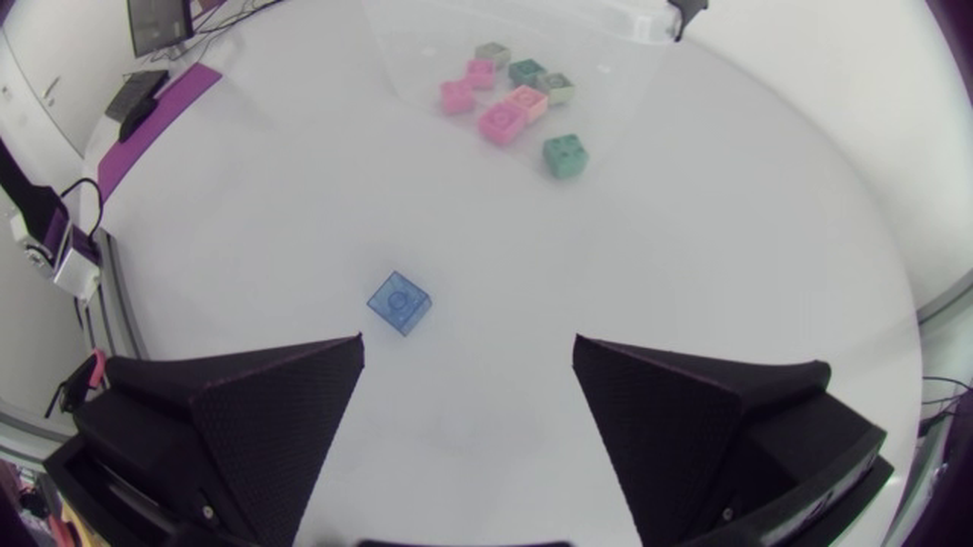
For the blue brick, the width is 3 centimeters.
